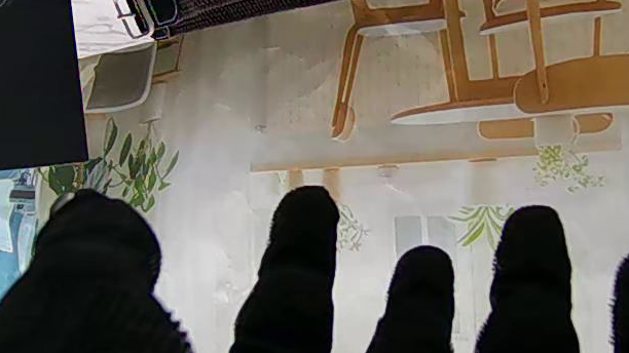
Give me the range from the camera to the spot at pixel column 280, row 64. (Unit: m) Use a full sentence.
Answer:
Relative to the camera, the spot at pixel column 280, row 64 sits at a depth of 0.815 m.
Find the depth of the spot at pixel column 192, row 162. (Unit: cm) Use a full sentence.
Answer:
In camera coordinates, the spot at pixel column 192, row 162 has a depth of 90.1 cm.
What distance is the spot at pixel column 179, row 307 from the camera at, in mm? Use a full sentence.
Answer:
The distance between the lens and the spot at pixel column 179, row 307 is 899 mm.
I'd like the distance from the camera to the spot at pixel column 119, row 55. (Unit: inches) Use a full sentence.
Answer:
The spot at pixel column 119, row 55 is at a depth of 40.6 in.
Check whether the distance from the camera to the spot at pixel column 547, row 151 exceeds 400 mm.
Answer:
yes
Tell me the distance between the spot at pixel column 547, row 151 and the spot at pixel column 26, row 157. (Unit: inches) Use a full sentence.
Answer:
As the crow flies, the spot at pixel column 547, row 151 to the spot at pixel column 26, row 157 is 20.3 in.
